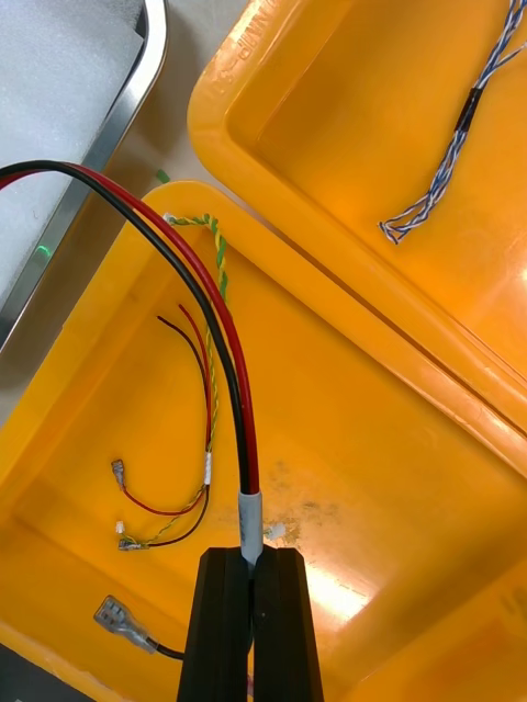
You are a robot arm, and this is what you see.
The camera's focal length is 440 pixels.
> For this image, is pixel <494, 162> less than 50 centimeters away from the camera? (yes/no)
yes
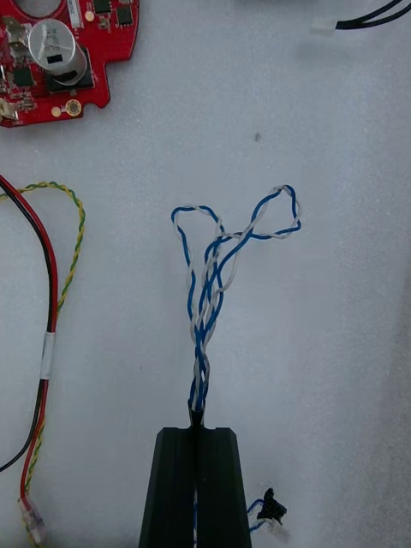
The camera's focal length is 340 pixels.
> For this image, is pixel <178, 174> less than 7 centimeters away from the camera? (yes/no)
no
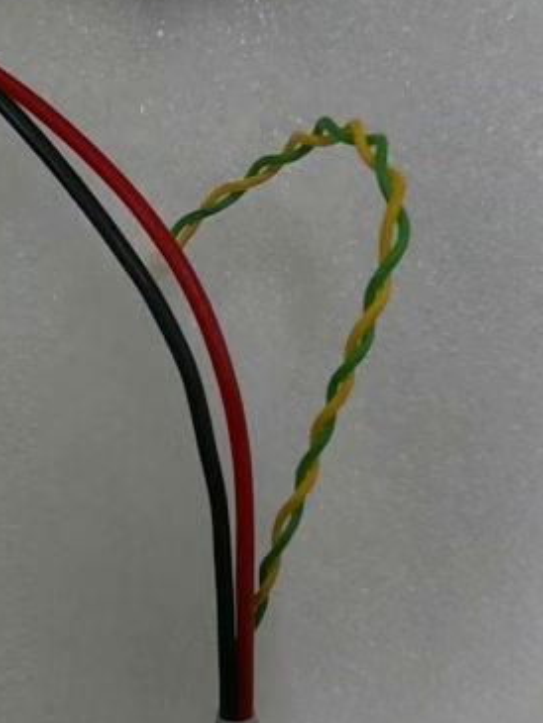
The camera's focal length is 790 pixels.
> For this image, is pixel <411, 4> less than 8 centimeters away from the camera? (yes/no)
no
